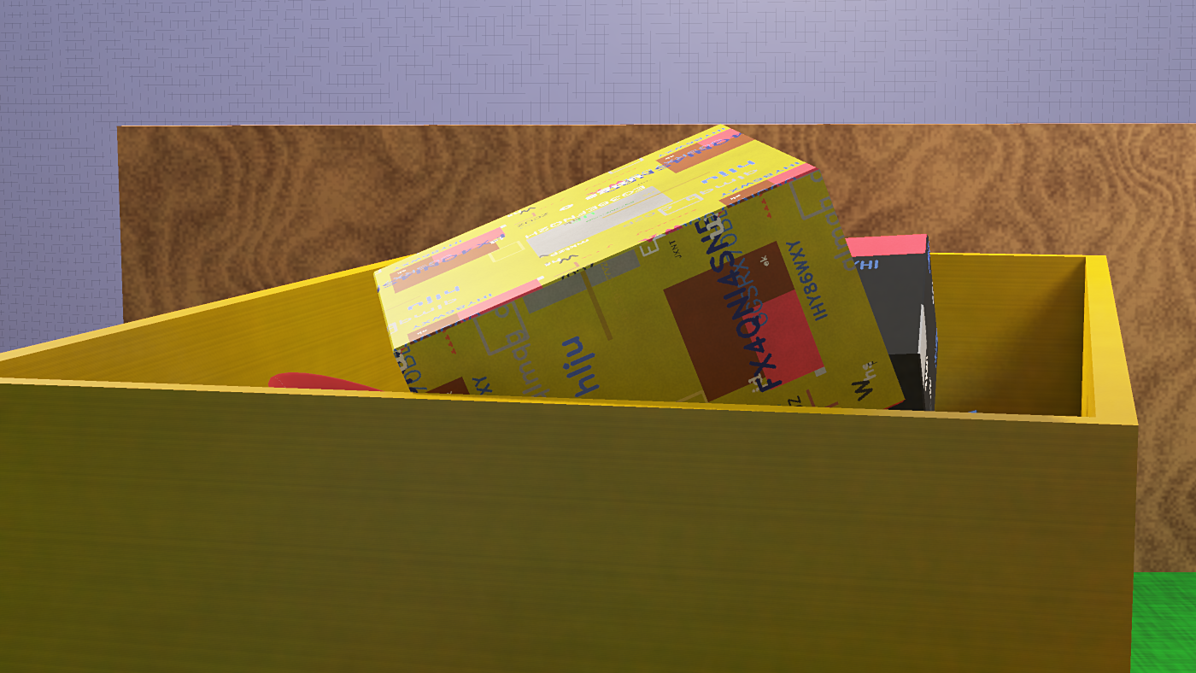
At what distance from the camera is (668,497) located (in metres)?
0.579

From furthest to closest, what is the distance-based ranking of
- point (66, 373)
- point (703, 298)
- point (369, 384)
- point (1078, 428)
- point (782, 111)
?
point (782, 111) > point (369, 384) > point (66, 373) > point (703, 298) > point (1078, 428)

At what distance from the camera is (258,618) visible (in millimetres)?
617

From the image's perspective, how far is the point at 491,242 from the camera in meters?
0.718

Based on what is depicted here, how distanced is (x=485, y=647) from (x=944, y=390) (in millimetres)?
597

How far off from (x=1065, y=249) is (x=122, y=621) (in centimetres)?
78.1

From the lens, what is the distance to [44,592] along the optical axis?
0.635 meters

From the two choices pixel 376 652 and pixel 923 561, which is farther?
pixel 376 652

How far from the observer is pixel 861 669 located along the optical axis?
57.1 cm

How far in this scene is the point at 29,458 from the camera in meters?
0.630

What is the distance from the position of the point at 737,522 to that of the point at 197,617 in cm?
18.1

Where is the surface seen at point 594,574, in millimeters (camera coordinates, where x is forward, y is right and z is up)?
(588, -1, -73)

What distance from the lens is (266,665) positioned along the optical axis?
0.618m

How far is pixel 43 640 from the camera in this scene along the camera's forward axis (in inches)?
25.07

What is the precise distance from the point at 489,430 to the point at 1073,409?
620 millimetres

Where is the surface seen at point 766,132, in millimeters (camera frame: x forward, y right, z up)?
(1238, 109, 132)

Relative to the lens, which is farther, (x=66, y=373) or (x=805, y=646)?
(x=66, y=373)
